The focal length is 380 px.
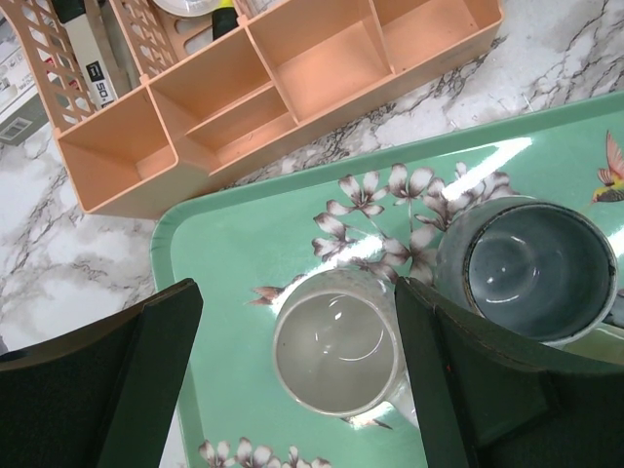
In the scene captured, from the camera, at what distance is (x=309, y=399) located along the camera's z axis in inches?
9.39

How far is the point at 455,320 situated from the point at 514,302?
21.3cm

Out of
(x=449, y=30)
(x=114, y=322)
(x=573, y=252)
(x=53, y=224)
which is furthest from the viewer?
(x=53, y=224)

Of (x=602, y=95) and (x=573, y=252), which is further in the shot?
(x=602, y=95)

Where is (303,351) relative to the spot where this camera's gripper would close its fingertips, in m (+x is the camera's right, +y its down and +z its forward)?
(-0.002, 0.065, 0.136)

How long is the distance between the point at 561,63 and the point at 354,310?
0.250m

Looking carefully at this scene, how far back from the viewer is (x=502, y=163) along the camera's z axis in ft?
0.968

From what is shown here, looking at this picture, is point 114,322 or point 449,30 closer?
point 114,322

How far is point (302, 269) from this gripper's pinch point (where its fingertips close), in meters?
0.175

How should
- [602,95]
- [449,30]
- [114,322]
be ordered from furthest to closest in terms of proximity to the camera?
1. [449,30]
2. [602,95]
3. [114,322]

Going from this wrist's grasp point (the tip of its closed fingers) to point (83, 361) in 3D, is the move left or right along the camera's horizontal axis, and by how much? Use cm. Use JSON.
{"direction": "left", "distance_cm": 3.9}

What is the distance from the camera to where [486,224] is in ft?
0.700

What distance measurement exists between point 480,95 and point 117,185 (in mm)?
307

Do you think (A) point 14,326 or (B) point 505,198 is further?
(A) point 14,326

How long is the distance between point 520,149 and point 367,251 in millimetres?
142

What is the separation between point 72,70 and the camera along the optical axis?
1.059 feet

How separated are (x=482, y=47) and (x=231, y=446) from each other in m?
0.389

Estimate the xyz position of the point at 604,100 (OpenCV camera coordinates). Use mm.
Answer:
(208, -99, 271)

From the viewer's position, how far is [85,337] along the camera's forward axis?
8.7 cm

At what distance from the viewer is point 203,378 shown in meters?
0.342

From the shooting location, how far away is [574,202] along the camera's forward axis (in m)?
0.284

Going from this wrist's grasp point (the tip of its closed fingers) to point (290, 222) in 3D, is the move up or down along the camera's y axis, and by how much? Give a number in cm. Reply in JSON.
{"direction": "up", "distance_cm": 3.2}

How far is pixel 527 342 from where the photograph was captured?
8.3cm

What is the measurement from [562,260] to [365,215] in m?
0.142

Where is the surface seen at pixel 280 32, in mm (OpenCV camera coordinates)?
(-25, -147, 271)

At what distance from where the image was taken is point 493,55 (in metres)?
0.302

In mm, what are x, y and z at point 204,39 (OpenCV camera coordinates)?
(-103, -185, 351)
